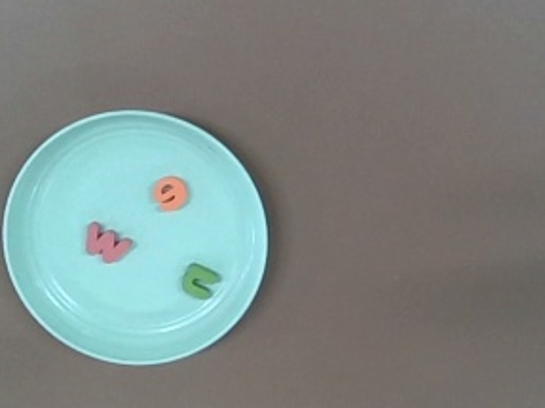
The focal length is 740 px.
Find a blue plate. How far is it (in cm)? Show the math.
Pixel: (126, 312)
Endpoints: (4, 237), (266, 237)
Size in the image = 266 − 4 = 262 px
Actual size ≈ 19.8 cm
Distance = focal length × actual size / size in the image = 740 × 19.8 / 262 = 55.9 cm
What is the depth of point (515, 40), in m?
0.545
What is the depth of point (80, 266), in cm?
57.8
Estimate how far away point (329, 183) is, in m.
0.568
